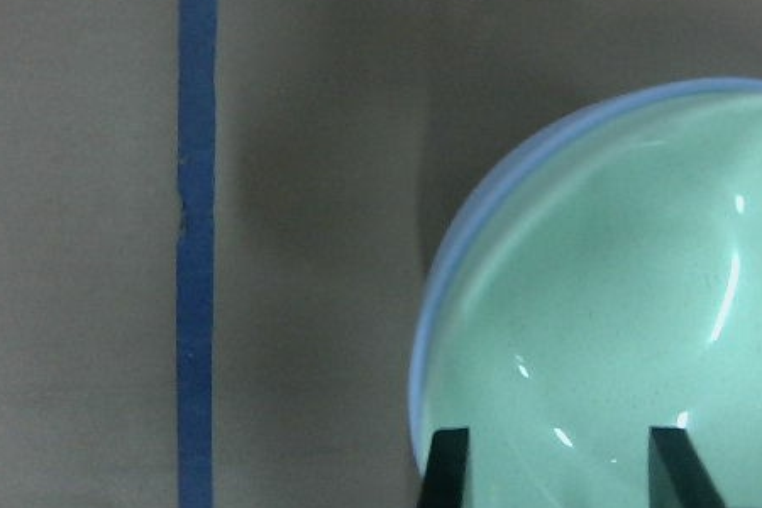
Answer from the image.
- gripper advance needed to reach the green bowl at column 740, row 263: 10.6 cm
- end effector centering move for the green bowl: 6.7 cm to the right, then 2.3 cm up
